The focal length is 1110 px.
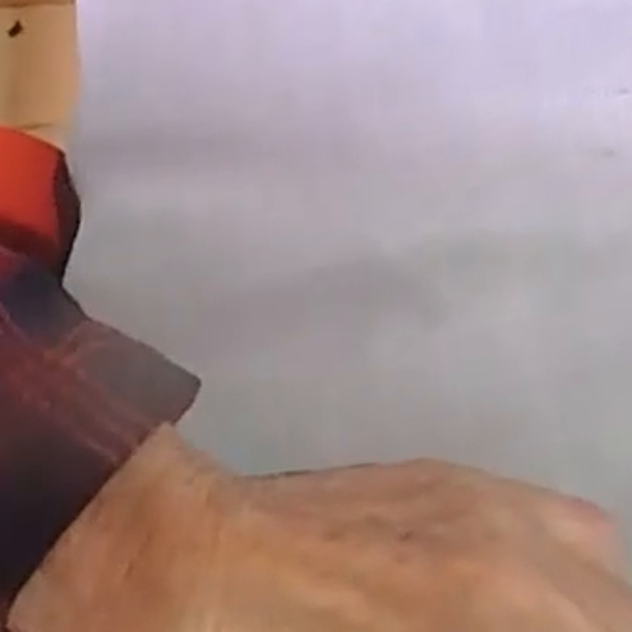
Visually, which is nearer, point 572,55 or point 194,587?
point 194,587

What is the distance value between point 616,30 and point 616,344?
0.311 feet

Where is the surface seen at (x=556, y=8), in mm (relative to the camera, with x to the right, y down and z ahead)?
(71, -91, 329)

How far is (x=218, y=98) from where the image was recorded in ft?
0.991

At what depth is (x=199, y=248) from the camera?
0.288 metres

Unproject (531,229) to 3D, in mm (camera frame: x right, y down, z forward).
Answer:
(56, -23, 301)

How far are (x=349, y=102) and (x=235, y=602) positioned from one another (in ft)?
0.498

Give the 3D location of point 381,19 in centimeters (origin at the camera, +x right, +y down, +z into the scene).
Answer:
(2.0, -8.7, 32.1)

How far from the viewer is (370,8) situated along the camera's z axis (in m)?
0.322

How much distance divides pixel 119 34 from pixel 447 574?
0.596ft

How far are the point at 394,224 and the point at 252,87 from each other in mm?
55

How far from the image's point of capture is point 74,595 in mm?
208

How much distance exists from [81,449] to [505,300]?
0.124 metres

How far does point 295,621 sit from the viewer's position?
0.666 ft

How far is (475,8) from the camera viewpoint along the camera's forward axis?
1.068 ft

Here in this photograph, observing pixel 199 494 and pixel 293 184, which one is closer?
pixel 199 494

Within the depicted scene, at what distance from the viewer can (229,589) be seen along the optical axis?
0.206 m

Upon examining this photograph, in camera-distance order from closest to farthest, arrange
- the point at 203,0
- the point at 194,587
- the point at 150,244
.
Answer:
the point at 194,587, the point at 150,244, the point at 203,0

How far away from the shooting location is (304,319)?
0.287 meters

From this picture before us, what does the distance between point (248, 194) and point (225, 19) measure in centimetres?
5.9

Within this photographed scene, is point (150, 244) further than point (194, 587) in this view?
Yes

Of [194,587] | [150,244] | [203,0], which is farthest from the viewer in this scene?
[203,0]

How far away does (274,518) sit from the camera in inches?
8.68
